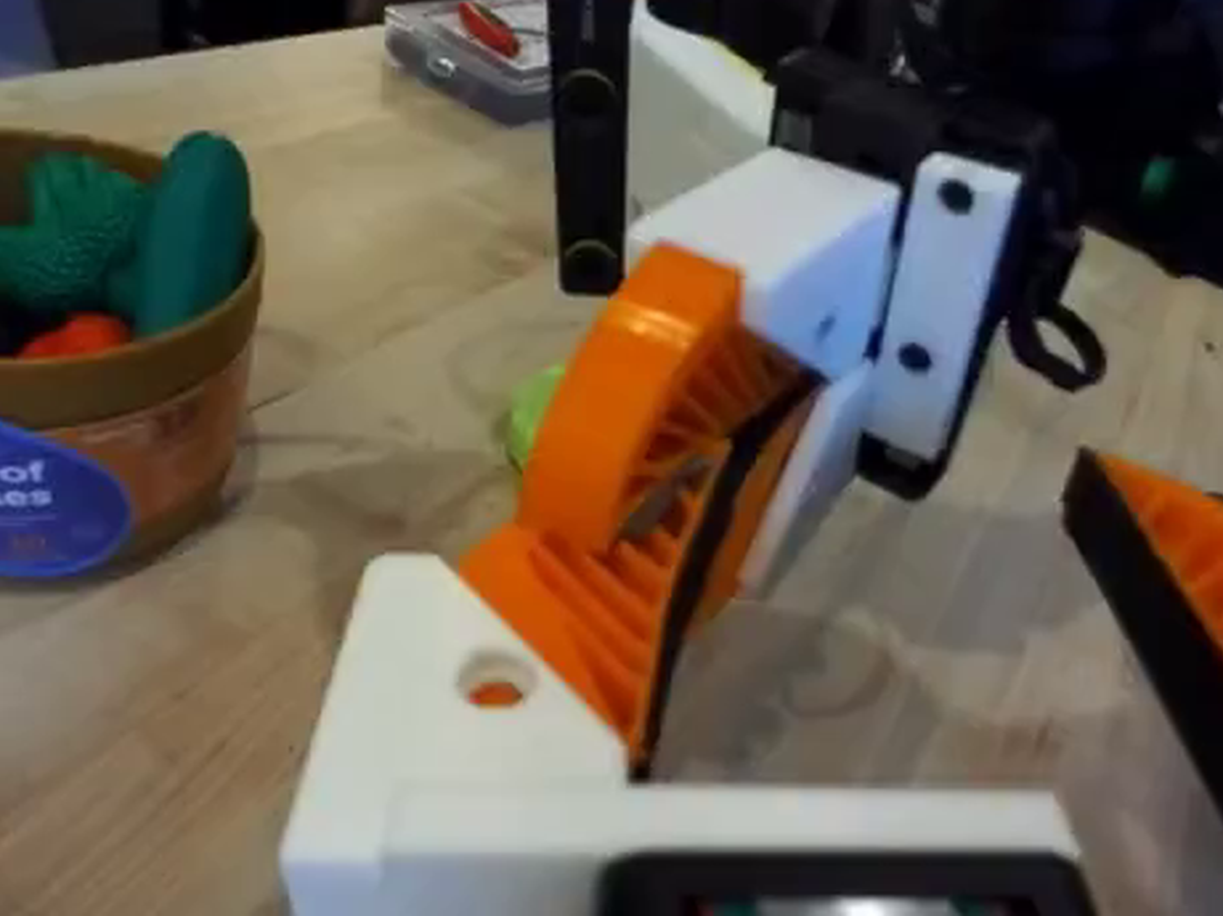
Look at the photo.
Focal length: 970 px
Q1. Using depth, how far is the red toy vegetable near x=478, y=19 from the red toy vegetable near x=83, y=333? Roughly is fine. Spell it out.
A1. Five hundred ten millimetres

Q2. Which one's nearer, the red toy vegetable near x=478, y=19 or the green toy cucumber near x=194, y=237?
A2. The green toy cucumber

